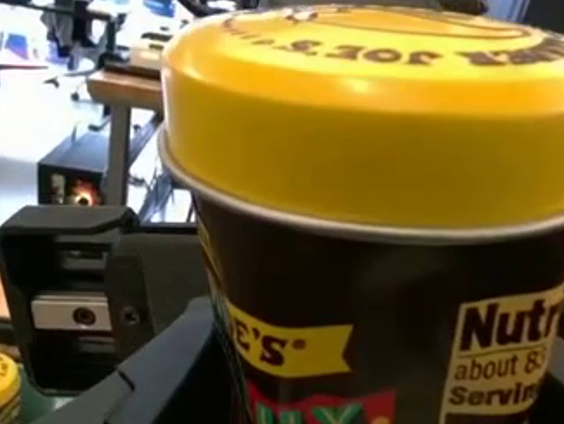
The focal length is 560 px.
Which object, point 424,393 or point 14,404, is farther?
point 14,404

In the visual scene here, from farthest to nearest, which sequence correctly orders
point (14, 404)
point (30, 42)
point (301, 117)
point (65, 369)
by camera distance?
point (30, 42) > point (14, 404) > point (65, 369) > point (301, 117)

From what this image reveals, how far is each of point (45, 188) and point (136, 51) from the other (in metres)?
0.590

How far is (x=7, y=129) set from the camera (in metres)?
3.565

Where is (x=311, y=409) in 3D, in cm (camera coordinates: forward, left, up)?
(6.6, -0.3, -2.3)

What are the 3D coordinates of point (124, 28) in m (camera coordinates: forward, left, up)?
(3.579, 0.994, 1.151)

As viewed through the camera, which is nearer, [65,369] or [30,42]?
[65,369]

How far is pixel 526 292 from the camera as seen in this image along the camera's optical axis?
0.061 meters

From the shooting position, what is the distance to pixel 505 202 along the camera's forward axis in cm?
5.4

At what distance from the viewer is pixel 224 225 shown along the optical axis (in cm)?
6.2

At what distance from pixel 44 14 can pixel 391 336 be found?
393.3 centimetres

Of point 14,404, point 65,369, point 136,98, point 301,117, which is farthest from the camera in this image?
point 136,98

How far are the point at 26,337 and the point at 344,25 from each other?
137 millimetres

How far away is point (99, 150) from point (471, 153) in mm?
2233

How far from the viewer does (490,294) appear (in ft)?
0.197

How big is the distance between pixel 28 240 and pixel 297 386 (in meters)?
0.114

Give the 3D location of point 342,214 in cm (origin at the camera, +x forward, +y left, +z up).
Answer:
(5.5, -0.6, 0.0)

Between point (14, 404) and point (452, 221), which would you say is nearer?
point (452, 221)

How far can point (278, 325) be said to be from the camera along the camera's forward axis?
0.206 ft

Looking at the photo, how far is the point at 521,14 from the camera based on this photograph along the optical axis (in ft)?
11.496

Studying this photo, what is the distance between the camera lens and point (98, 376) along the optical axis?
0.552 feet

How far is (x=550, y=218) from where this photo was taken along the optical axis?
0.056 m

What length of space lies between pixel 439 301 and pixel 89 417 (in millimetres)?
40
